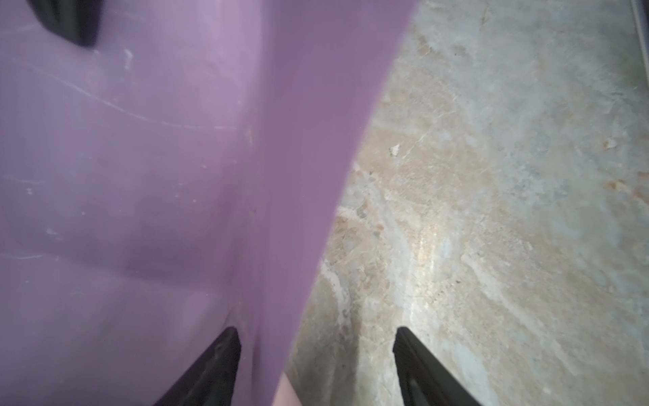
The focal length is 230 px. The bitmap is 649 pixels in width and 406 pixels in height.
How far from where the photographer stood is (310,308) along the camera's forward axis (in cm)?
12.6

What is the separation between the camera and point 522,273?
0.135 metres

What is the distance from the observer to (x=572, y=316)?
0.425 ft

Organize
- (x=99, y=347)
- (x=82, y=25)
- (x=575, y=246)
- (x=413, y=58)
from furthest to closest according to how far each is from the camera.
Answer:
1. (x=413, y=58)
2. (x=575, y=246)
3. (x=99, y=347)
4. (x=82, y=25)

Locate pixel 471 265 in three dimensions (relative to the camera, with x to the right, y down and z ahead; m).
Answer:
(0.090, 0.032, 0.135)

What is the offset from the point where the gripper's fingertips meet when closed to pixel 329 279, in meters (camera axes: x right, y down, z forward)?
(0.006, -0.013, 0.036)

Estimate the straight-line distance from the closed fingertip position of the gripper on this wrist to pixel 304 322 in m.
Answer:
0.032

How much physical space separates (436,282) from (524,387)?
64 millimetres

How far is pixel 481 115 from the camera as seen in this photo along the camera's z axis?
16.3 cm

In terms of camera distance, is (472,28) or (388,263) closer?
(388,263)

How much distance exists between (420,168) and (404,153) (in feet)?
0.047

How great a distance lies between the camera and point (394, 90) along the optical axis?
0.545ft

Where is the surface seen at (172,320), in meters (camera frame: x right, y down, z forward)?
(-0.078, 0.056, 0.121)

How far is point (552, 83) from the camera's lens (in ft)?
0.565

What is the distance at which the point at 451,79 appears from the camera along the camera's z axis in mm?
170

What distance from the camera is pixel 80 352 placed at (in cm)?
11.7

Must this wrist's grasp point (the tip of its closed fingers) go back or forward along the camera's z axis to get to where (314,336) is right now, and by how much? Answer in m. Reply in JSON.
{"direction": "forward", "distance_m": 0.028}

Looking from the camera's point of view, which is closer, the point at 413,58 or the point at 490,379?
the point at 490,379

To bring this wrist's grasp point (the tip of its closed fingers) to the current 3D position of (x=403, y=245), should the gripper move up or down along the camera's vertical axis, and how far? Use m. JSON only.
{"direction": "up", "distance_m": 0.030}

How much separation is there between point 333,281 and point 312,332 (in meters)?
0.027

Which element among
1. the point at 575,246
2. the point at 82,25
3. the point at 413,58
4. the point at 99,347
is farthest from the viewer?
the point at 413,58

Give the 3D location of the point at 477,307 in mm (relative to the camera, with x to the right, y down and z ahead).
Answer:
(90, 52, 129)

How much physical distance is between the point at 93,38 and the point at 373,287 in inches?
5.94

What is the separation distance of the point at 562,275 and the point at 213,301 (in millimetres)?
203

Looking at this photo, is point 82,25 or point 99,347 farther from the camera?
point 99,347

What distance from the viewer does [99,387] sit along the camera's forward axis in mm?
113

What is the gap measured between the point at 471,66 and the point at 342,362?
0.213m
